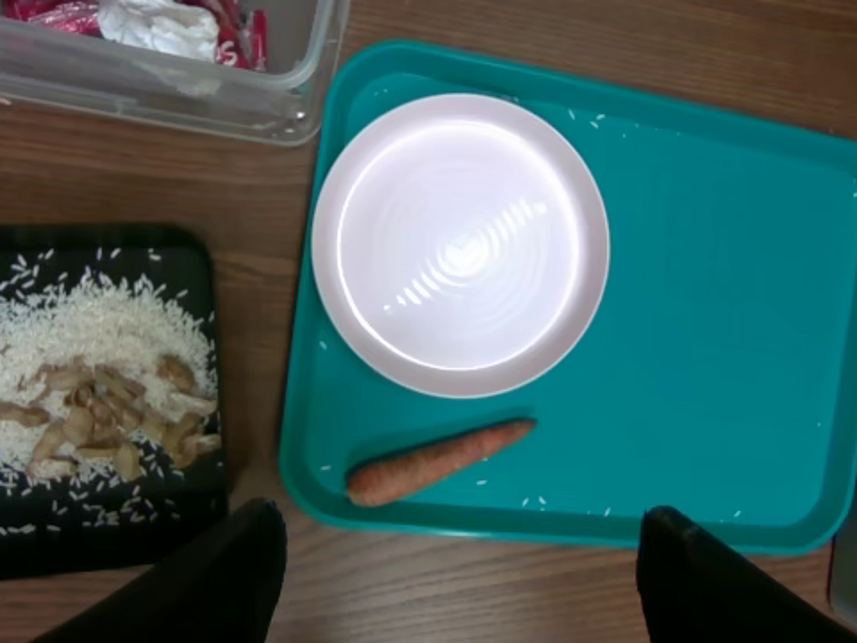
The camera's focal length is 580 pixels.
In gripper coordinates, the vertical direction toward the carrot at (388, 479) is down.
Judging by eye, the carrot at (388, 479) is 35.6 cm from the camera.
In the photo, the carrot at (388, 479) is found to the left of the gripper.
